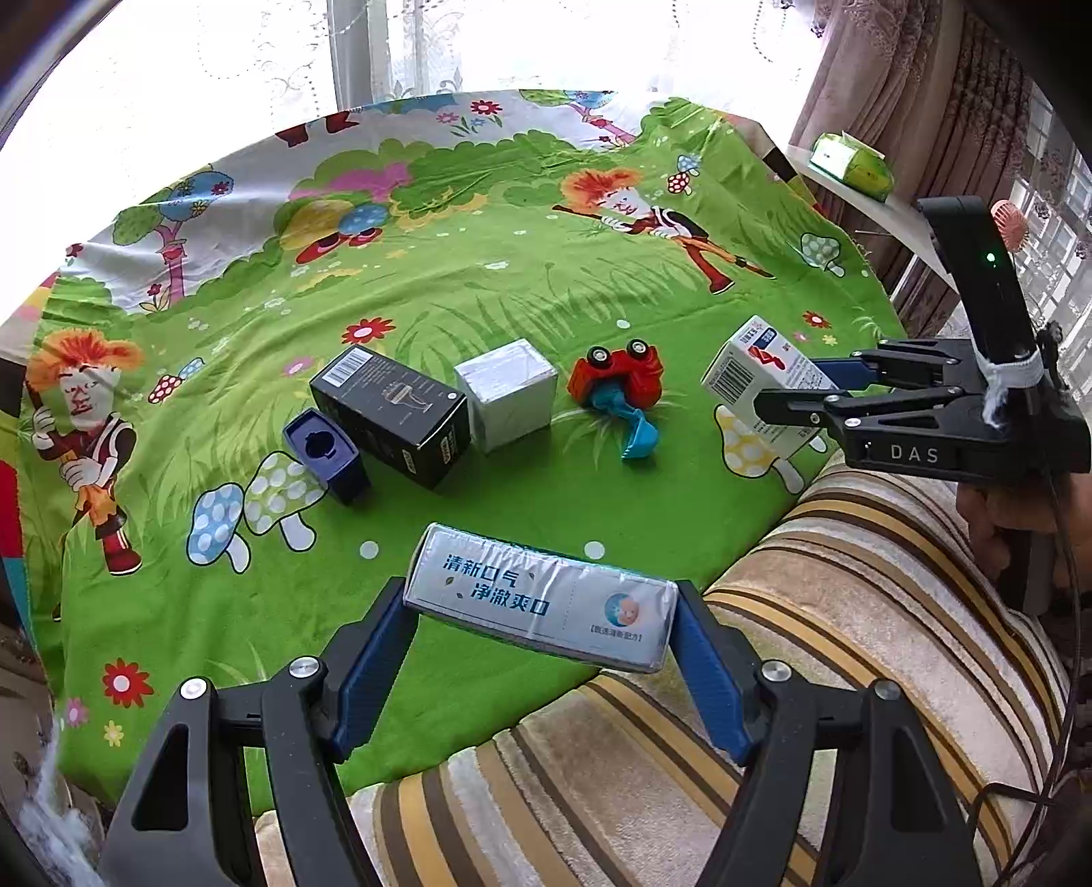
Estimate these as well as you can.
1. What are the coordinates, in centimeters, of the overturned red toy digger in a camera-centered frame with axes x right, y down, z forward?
(4.5, -4.6, 23.0)
